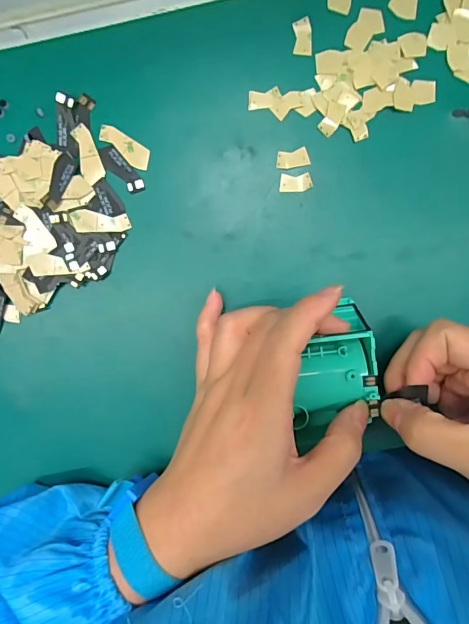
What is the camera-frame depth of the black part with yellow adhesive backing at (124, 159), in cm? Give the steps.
Edges: (102, 125), (142, 191)
True span across the view ≈ 4.9 cm
Span in the image = √((142 - 102)² + (191 - 125)²) = 77 px
Focal length ≈ 420 px
Depth = focal length · true span / span in the image = 420 · 4.9 / 77 = 26.7 cm
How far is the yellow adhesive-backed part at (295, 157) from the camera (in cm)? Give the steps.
Edges: (276, 162), (308, 156)
True span across the view ≈ 2.1 cm
Span in the image = √((308 - 276)² + (162 - 156)²) = 33 px
Depth = focal length · true span / span in the image = 420 · 2.1 / 33 = 26.7 cm
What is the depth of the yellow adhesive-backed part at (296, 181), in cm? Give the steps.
Edges: (279, 184), (312, 183)
True span across the view ≈ 2.1 cm
Span in the image = √((312 - 279)² + (184 - 183)²) = 33 px
Depth = focal length · true span / span in the image = 420 · 2.1 / 33 = 26.7 cm
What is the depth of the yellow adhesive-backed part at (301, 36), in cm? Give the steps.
Edges: (302, 17), (303, 56)
True span across the view ≈ 2.4 cm
Span in the image = √((303 - 302)² + (56 - 17)²) = 39 px
Depth = focal length · true span / span in the image = 420 · 2.4 / 39 = 25.8 cm
